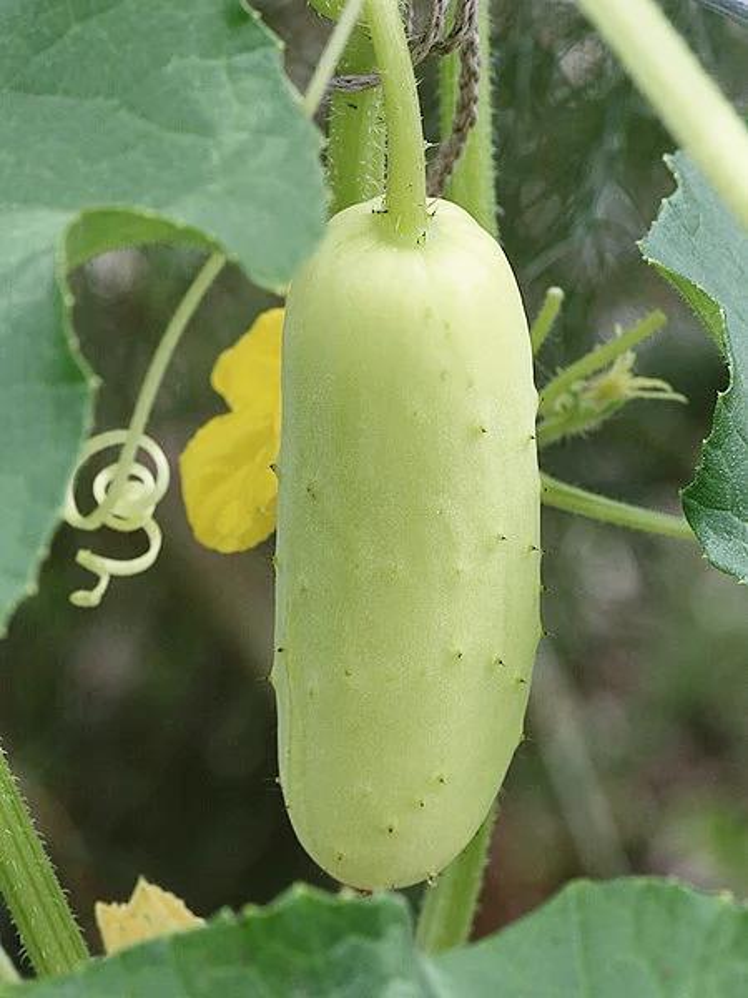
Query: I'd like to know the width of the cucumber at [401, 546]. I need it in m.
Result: 0.039 metres
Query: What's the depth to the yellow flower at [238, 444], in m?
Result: 0.515 metres
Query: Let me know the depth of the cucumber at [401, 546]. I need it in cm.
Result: 41.5 centimetres
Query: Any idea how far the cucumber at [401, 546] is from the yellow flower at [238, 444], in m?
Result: 0.106 metres
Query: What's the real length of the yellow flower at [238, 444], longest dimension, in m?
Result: 0.046 metres
